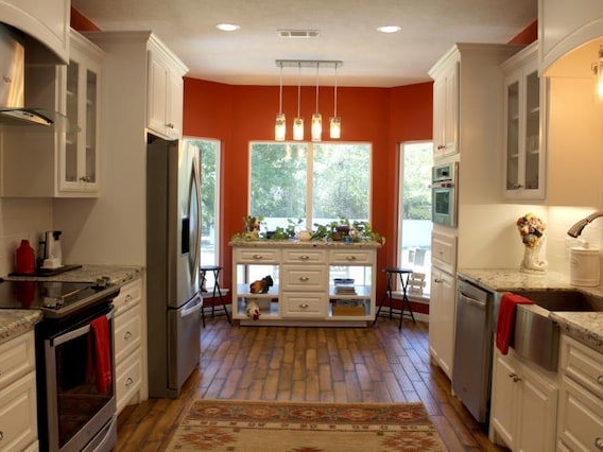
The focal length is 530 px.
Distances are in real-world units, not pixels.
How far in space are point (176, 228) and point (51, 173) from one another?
890 millimetres

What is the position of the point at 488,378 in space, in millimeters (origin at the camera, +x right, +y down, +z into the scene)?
(1100, 894, 3092)

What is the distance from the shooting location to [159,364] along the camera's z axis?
3.68m

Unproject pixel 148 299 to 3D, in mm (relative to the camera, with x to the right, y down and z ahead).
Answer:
(-1054, 507, 3658)

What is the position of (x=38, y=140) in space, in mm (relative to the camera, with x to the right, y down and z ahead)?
(-1476, -480, 3001)

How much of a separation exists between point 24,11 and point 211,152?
3930mm

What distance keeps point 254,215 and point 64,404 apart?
13.9 ft

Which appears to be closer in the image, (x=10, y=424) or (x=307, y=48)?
(x=10, y=424)

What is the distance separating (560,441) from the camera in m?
2.19

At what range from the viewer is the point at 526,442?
254 centimetres

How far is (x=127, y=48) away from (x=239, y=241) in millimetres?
2558

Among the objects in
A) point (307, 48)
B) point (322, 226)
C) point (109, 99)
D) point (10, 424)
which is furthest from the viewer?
point (322, 226)

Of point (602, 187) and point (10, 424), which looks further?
point (602, 187)

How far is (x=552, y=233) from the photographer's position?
365 cm

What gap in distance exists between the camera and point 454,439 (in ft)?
10.1

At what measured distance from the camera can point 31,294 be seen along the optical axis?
8.42ft

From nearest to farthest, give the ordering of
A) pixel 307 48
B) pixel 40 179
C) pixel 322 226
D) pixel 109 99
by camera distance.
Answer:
pixel 40 179
pixel 109 99
pixel 307 48
pixel 322 226

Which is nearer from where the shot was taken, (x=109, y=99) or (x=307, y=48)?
(x=109, y=99)

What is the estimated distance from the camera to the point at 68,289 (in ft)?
8.90

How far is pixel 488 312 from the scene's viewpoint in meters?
3.07

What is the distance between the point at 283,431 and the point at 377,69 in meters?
3.81

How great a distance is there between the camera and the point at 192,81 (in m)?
6.03

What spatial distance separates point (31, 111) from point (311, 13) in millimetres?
2281
